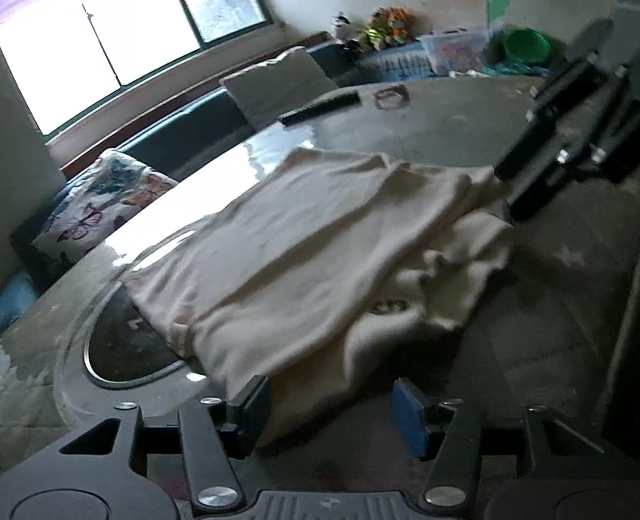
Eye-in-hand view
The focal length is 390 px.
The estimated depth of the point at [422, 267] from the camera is 229 millimeters.
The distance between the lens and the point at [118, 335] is 345 millimeters.
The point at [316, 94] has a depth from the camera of 2131 millimeters.
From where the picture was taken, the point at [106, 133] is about 2228 millimeters away.
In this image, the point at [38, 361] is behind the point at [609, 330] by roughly 209 millimeters.
